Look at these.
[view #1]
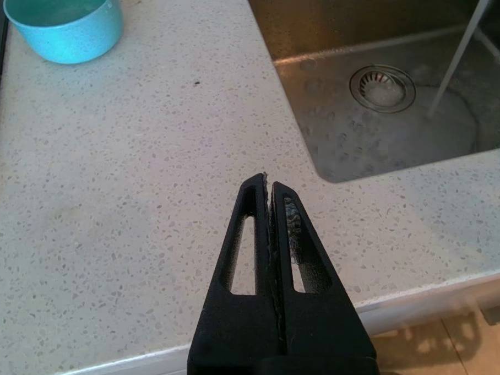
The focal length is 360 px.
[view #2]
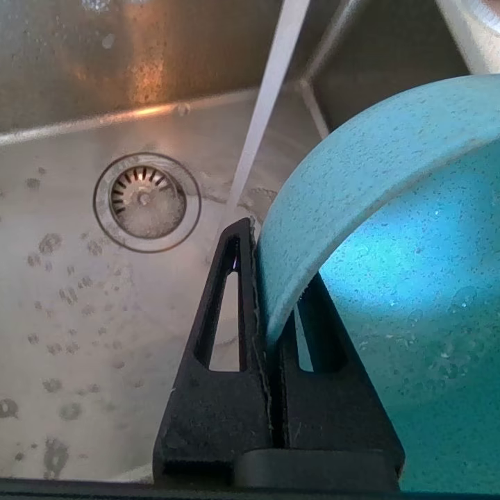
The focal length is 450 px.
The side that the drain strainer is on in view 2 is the left.
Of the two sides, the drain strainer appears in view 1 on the right.
